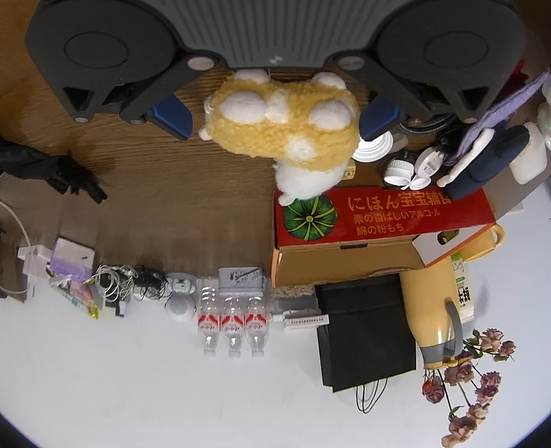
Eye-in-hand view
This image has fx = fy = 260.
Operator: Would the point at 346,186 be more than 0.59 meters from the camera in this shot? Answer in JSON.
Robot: {"estimate": false}
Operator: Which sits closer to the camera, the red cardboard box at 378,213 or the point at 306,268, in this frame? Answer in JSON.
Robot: {"estimate": "red cardboard box at 378,213"}
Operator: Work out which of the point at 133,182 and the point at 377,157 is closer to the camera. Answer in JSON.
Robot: {"estimate": "point at 377,157"}
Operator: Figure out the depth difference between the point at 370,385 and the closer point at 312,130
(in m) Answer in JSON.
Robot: {"estimate_m": 0.410}
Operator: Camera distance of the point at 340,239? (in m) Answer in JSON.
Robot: {"estimate_m": 0.259}
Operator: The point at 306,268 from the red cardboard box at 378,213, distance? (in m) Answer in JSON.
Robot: {"estimate_m": 0.230}
